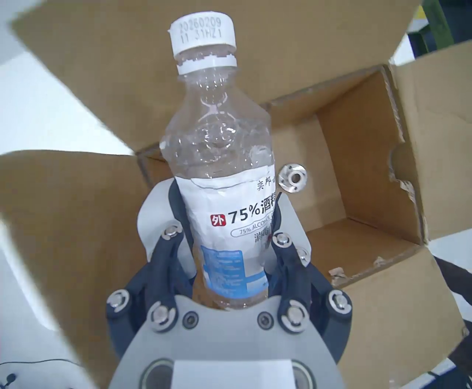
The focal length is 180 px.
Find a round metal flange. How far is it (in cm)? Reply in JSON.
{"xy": [292, 176], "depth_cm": 33.7}
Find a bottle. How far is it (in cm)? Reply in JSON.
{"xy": [217, 142], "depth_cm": 8.2}
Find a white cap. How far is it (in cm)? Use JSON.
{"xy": [200, 28], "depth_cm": 7.2}
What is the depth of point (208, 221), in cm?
10.0
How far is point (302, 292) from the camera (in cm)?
6.8
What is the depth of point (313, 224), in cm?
35.6
